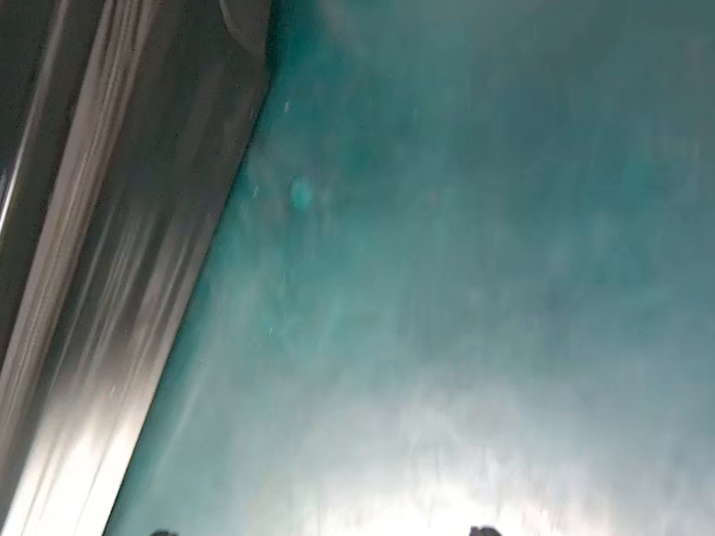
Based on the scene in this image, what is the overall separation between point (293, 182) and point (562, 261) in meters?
0.128

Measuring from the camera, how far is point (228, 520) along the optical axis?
270 millimetres

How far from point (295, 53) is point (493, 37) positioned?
0.310 ft

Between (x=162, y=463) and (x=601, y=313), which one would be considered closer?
(x=601, y=313)

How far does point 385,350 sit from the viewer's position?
0.813ft

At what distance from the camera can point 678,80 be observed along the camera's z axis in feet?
0.713

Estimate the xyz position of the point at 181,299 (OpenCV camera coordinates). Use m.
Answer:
(-0.097, 0.016, 0.274)

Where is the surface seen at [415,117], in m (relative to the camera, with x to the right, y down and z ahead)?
(0.026, -0.065, 0.245)

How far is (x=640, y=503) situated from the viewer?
0.219 metres

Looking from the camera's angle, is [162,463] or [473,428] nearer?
[473,428]

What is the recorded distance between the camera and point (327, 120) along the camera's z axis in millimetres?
257

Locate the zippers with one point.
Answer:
[102,137]

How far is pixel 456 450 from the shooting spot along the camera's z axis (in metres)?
0.238

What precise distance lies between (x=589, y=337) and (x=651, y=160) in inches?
2.74

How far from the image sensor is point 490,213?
9.29 inches

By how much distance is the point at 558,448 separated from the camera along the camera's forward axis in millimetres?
227

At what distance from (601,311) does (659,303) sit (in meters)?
0.020
